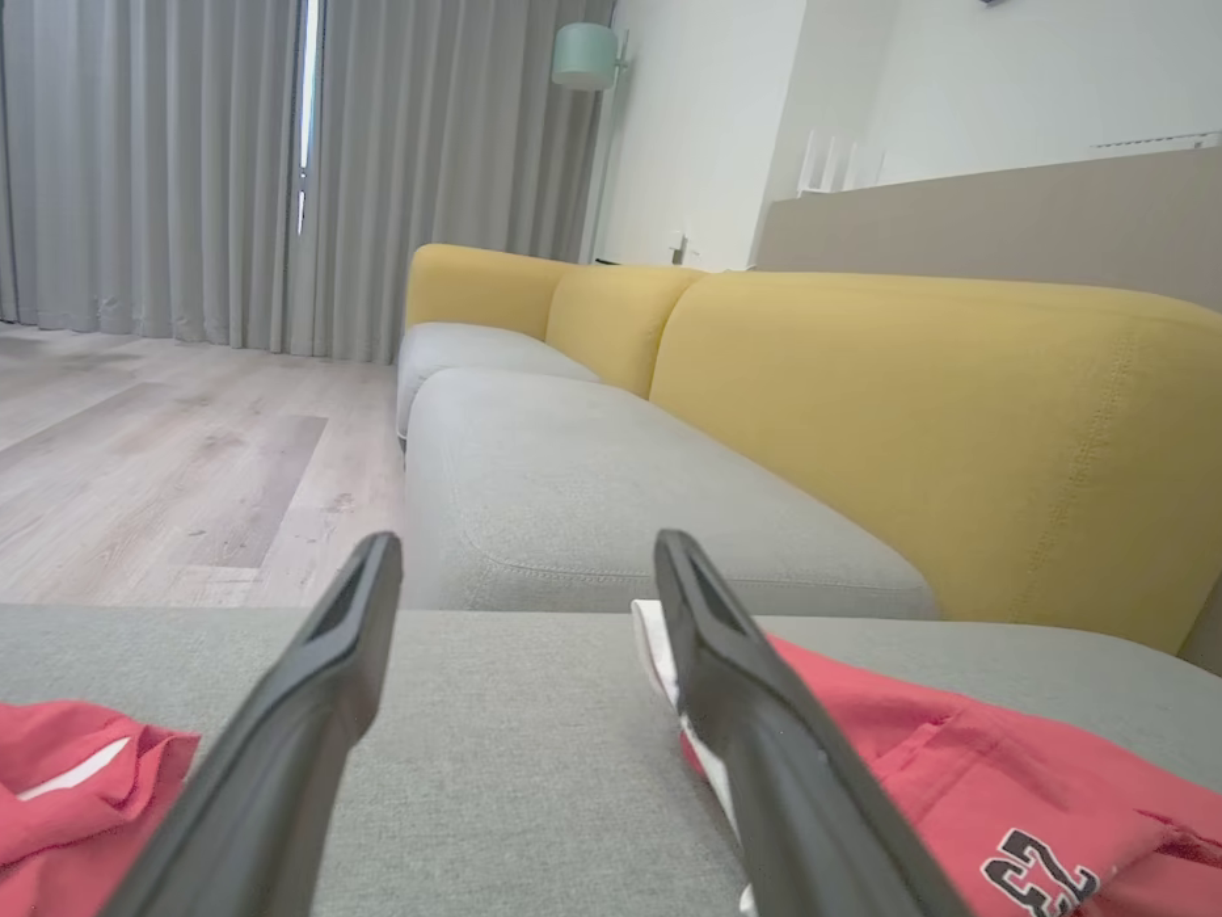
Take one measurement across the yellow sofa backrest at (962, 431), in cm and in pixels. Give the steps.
Real span ≈ 40.2 cm
Endpoints: (937, 597), (986, 282)
Span in pixels = √((986 − 937)² + (597 − 282)²) = 319 px
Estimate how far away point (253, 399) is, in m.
2.333
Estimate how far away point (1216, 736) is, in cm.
39.3
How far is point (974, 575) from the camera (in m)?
0.717
